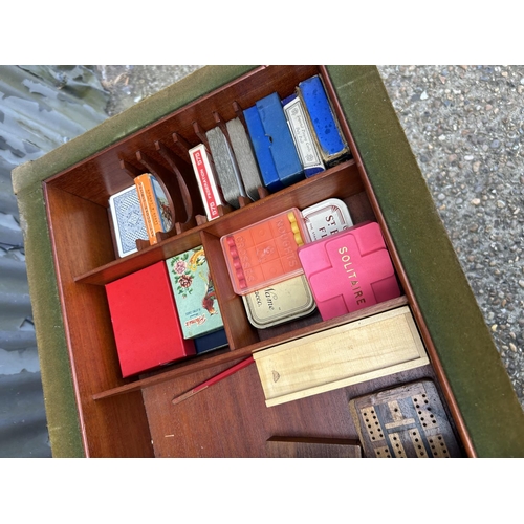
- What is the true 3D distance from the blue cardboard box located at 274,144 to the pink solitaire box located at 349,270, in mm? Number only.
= 164
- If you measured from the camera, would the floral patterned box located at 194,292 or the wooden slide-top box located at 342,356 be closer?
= wooden slide-top box
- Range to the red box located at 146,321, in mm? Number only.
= 765
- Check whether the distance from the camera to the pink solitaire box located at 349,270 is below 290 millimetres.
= Nope
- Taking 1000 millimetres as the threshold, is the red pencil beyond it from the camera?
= Nope
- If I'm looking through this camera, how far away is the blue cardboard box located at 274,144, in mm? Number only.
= 709
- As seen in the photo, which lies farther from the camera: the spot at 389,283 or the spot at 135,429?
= spot at 135,429
